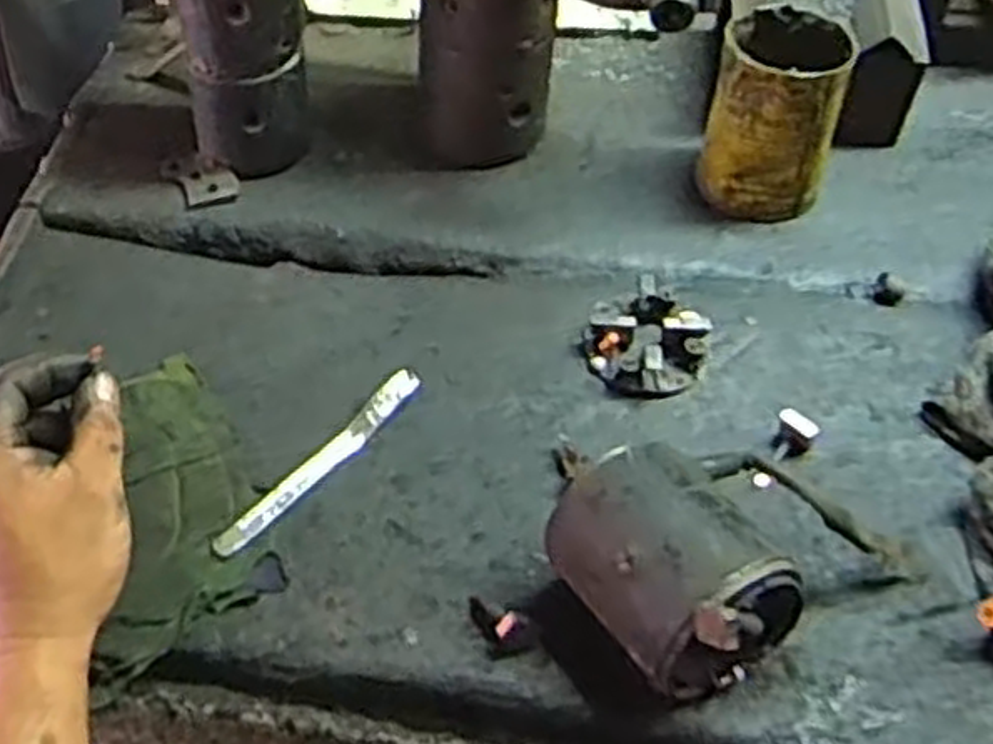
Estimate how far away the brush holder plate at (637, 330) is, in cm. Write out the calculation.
Opposite edges: (595, 308), (696, 381)
True size ≈ 7.1 cm
Size in pixels = √((696 − 595)² + (381 − 308)²) = 125 px
Focal length ≈ 1130 px
Distance from the camera = focal length × true size / size in pixels = 1130 × 7.1 / 125 = 64.2 cm
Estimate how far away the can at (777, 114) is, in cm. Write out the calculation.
Opposite edges: (800, 8), (746, 222)
True size ≈ 13.7 cm
Size in pixels = √((800 − 746)² + (222 − 8)²) = 221 px
Distance from the camera = focal length × true size / size in pixels = 1130 × 13.7 / 221 = 70.0 cm
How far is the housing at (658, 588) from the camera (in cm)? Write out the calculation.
Opposite edges: (563, 444), (753, 663)
True size ≈ 13.0 cm
Size in pixels = √((753 − 563)² + (663 − 444)²) = 290 px
Distance from the camera = focal length × true size / size in pixels = 1130 × 13.0 / 290 = 50.7 cm
